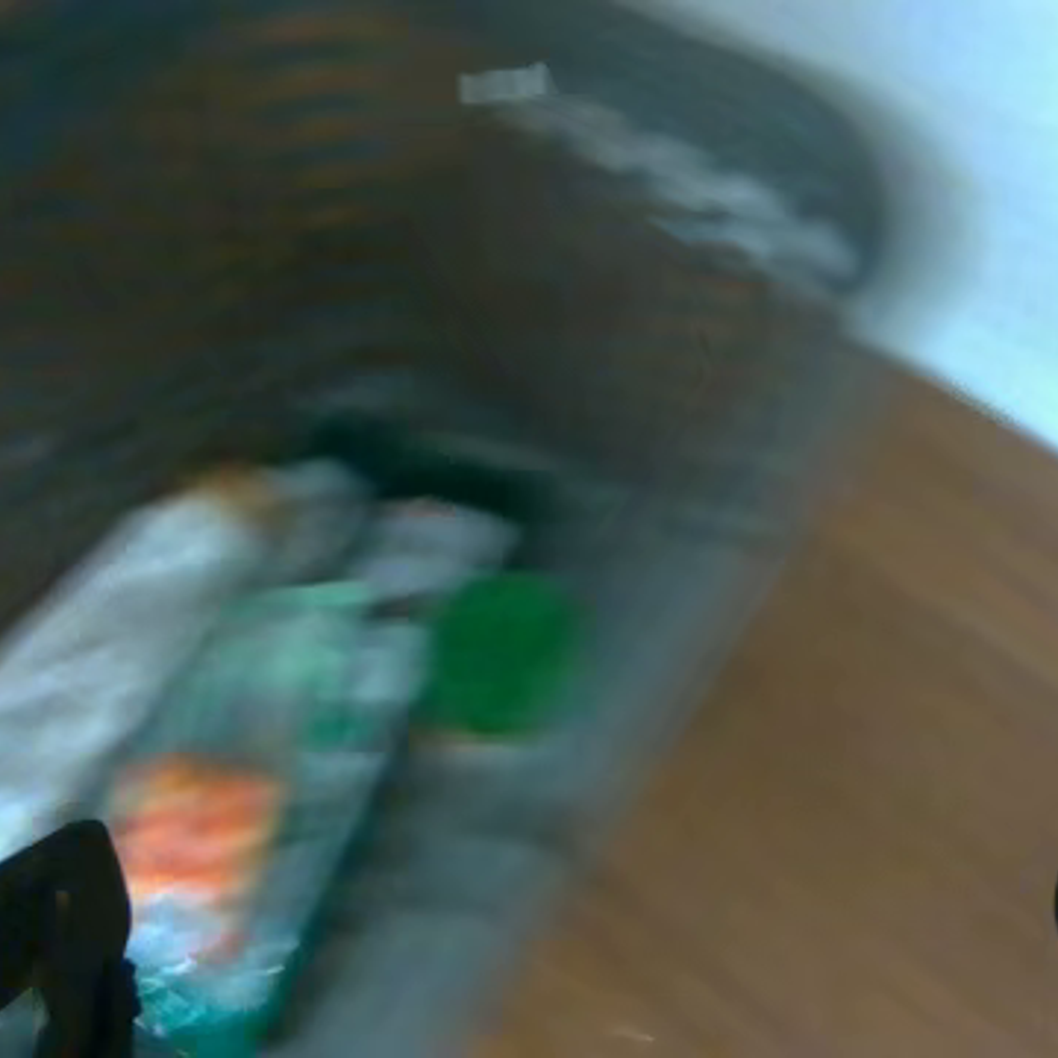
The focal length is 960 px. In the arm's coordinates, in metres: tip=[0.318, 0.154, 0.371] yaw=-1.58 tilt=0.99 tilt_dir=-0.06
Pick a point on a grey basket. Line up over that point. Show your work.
Grey basket: pixel (195, 236)
Where the gripper would land: (528, 1039)
Offset right in the image ≈ -0.162 m
Offset up in the image ≈ 0.302 m
Image right, in the arm's axes = (cos(yaw), sin(yaw)) = (cos(-1.58), sin(-1.58)) = (-0.009, -1.000)
Image up, in the arm's axes = (-sin(yaw), cos(yaw)) = (1.000, -0.009)
Move = offset right × image right + offset up × image up = -0.162 × (-0.009, -1.000) + 0.302 × (1.000, -0.009) = (0.303, 0.159) m
New position = tip + move = (0.318, 0.154) + (0.303, 0.159) = (0.621, 0.313) m
Length of the move = √(0.303² + 0.159²) = 0.342 m
Lined up to begin with (within 0.02 m)? 0.342 ≥ 0.02, so no
